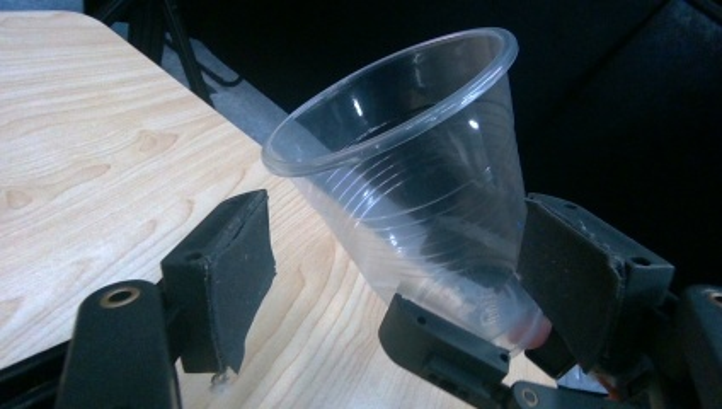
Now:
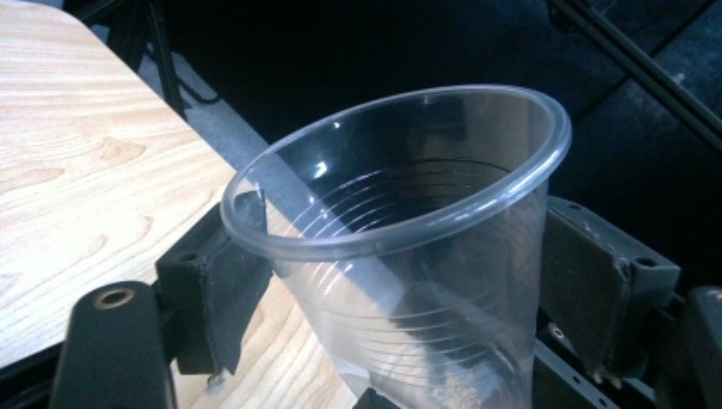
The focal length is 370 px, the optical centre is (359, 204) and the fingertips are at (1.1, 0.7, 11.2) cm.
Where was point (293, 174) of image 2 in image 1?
[314, 139]
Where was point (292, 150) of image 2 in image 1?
[309, 117]
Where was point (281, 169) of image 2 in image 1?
[303, 136]
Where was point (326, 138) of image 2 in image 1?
[336, 102]
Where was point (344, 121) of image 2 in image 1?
[350, 85]
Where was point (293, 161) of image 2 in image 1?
[309, 127]
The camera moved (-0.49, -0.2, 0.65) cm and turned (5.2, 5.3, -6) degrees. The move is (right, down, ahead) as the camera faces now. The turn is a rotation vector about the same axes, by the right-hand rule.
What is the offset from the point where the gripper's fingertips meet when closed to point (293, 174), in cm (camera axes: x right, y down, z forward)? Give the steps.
Same point in image 1: (314, 139)
Lens distortion: small
Without the rotation = (314, 139) rotated by (-5.2, -5.3, 6) degrees = (285, 166)
Disparity in x = 285 - 293 = -8 px, too small to triangulate
Estimated depth ≈ 10.0 cm
Right of the camera = (x - centre x) · depth / focal length = (293 - 359) · 10.0 / 370 = -1.8 cm
Down from the camera = (y - centre y) · depth / focal length = (174 - 204) · 10.0 / 370 = -0.8 cm
Offset = (right, down, depth) - fingertips = (-1.8, -0.8, 10.0) - (1.1, 0.7, 11.2) = (-2.9, -1.5, -1.2) cm
Between the fingers? maybe
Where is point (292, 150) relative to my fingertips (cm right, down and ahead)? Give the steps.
Same point in image 1: (309, 117)
Lens distortion: small
Without the rotation = (309, 117) rotated by (-5.2, -5.3, 6) degrees = (283, 144)
Disparity in x = 283 - 292 = -9 px, too small to triangulate
Estimated depth ≈ 9.9 cm
Right of the camera = (x - centre x) · depth / focal length = (292 - 359) · 9.9 / 370 = -1.8 cm
Down from the camera = (y - centre y) · depth / focal length = (150 - 204) · 9.9 / 370 = -1.4 cm
Offset = (right, down, depth) - fingertips = (-1.8, -1.4, 9.9) - (1.1, 0.7, 11.2) = (-2.9, -2.1, -1.3) cm
Between the fingers? no
